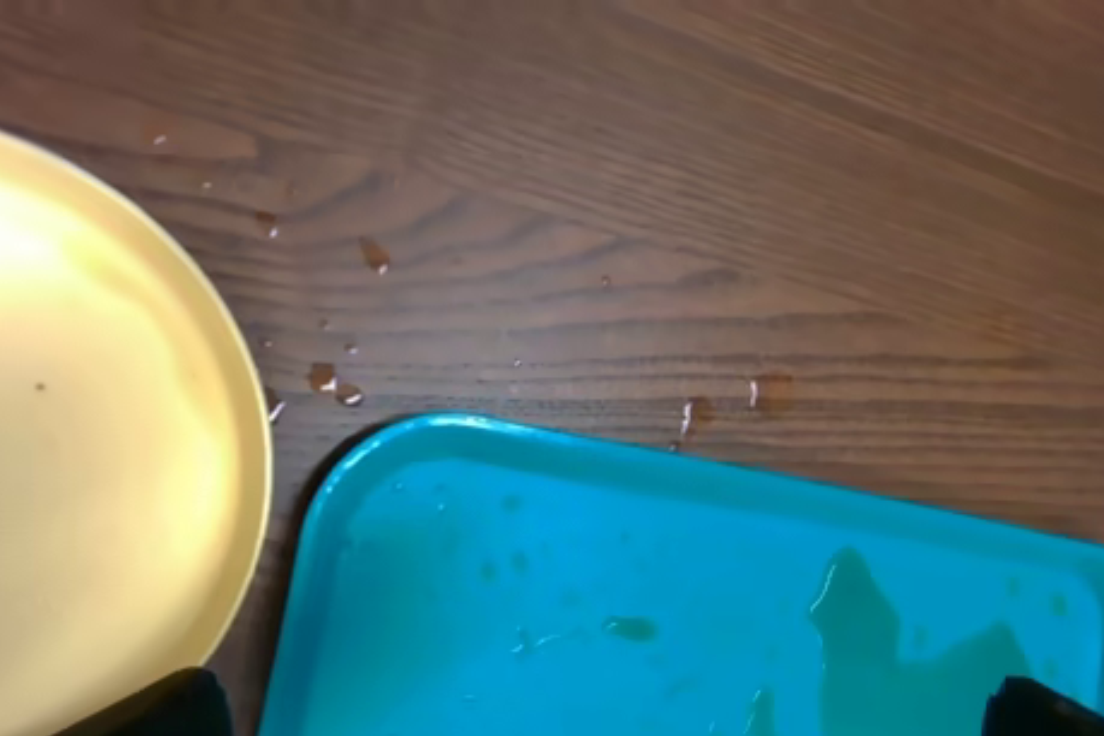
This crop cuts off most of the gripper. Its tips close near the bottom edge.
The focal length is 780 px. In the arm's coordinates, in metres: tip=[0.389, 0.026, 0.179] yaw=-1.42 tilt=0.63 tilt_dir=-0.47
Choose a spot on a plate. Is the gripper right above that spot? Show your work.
Plate: pixel (1, 458)
Going straight down, the gripper lands at: (388, 554)
Error right in the image ≈ -0.109 m
Error up in the image ≈ 0.032 m
Image right, in the arm's axes = (cos(yaw), sin(yaw)) = (cos(-1.42), sin(-1.42)) = (0.150, -0.989)
Image up, in the arm's axes = (-sin(yaw), cos(yaw)) = (0.989, 0.150)
Move = error right * image right + error up * image up = -0.109 * (0.150, -0.989) + 0.032 * (0.989, 0.150) = (0.015, 0.113) m
New position = tip + move = (0.389, 0.026) + (0.015, 0.113) = (0.404, 0.139) m
Length of the move = sqrt(0.015^2 + 0.113^2) = 0.114 m
Lined up (within 0.02 m)? 0.114 >= 0.02, so no
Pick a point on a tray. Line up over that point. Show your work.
Tray: pixel (674, 650)
Going straight down, the gripper lands at: (388, 554)
Error right in the image ≈ 0.110 m
Error up in the image ≈ -0.041 m
Image right, in the arm's axes = (cos(yaw), sin(yaw)) = (cos(-1.42), sin(-1.42)) = (0.150, -0.989)
Image up, in the arm's axes = (-sin(yaw), cos(yaw)) = (0.989, 0.150)
Move = error right * image right + error up * image up = 0.110 * (0.150, -0.989) + (-0.041) * (0.989, 0.150) = (-0.024, -0.115) m
New position = tip + move = (0.389, 0.026) + (-0.024, -0.115) = (0.365, -0.089) m
Length of the move = sqrt((-0.024)^2 + (-0.115)^2) = 0.117 m
Lined up already (within 0.02 m)? 0.117 >= 0.02, so no
